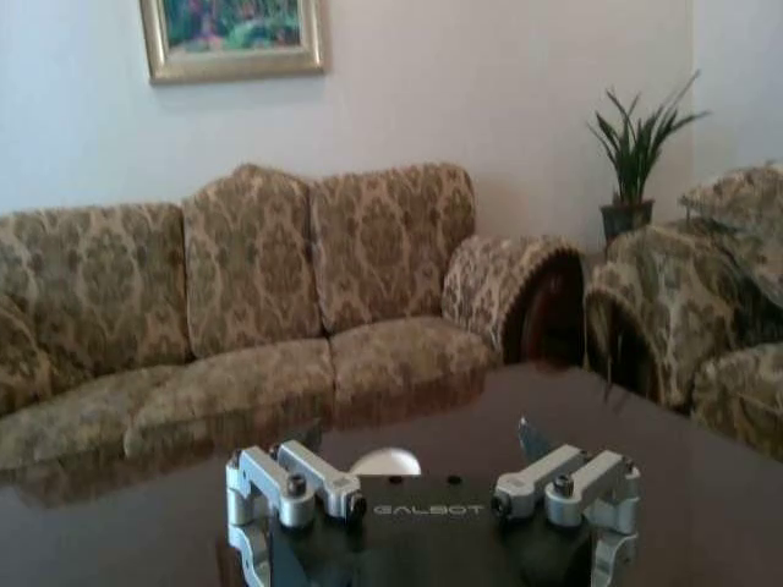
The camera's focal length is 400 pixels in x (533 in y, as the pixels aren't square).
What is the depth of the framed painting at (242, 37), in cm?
179.3
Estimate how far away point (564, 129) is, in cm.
224.4
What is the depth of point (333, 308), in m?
1.69
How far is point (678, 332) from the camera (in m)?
1.00
